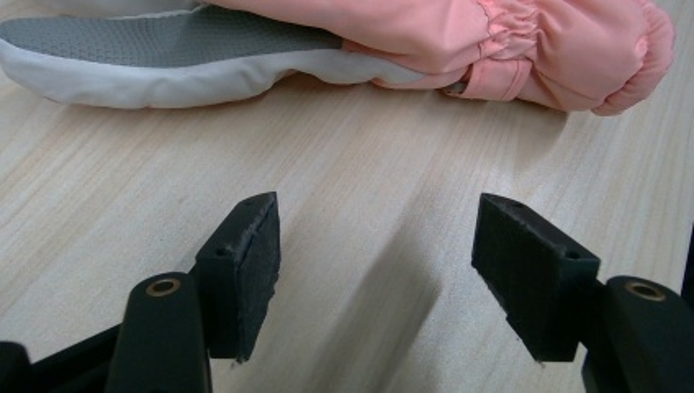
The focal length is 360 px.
### How far away from the viewer does the surface at (459, 289) sit?
Close to 4.8 in.

### The surface at (586, 328) is how far from the surface at (459, 289)?
roughly 2.2 in

### How far is the surface at (586, 328) from me, looking through this camera?
That's 2.6 in.

### Which has more distance from the camera: the surface at (40, 46) or the surface at (488, 67)?
The surface at (488, 67) is the more distant one.

### Depth to the surface at (462, 284), please.
That's 4.8 in.

